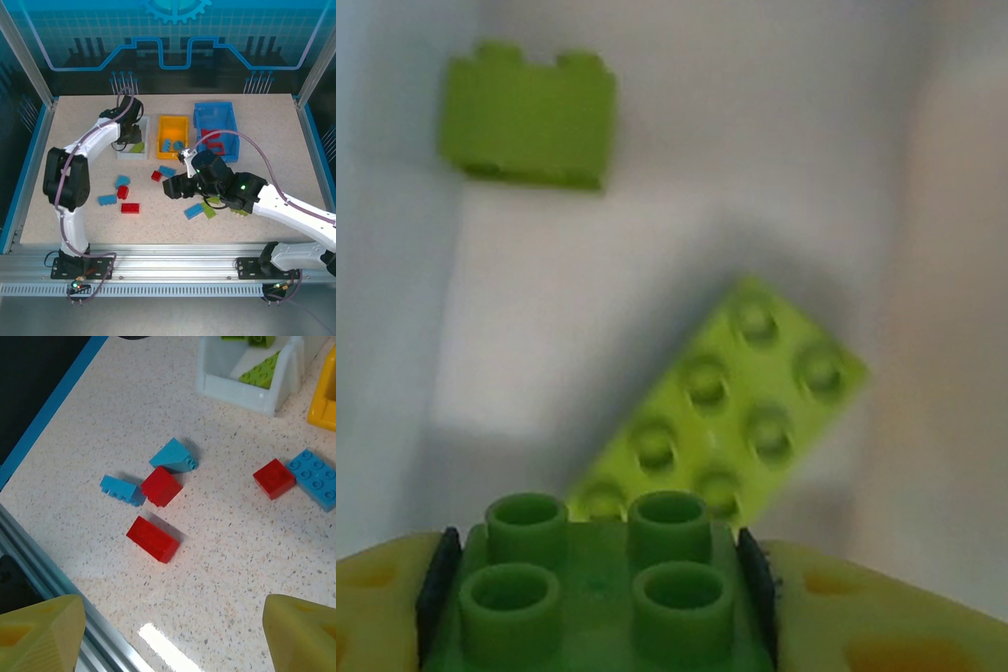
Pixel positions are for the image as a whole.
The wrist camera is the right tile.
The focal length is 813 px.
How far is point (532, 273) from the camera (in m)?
0.182
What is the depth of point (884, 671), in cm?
6.8
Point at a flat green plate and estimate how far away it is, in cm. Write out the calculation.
Position in the image: (726, 404)
Edge pixels: (652, 385), (780, 487)
Apparent span = √((780 − 652)² + (487 − 385)²) = 164 px
True span ≈ 3.2 cm
Depth = focal length × true span / apparent span = 813 × 3.2 / 164 = 15.9 cm
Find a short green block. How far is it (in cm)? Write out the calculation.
Position in the image: (528, 117)
Edge pixels: (441, 105), (615, 125)
Apparent span = √((615 − 441)² + (125 − 105)²) = 175 px
True span ≈ 3.2 cm
Depth = focal length × true span / apparent span = 813 × 3.2 / 175 = 14.9 cm
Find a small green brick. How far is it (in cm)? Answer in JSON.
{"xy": [601, 654], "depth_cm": 7.1}
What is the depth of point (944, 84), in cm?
16.8
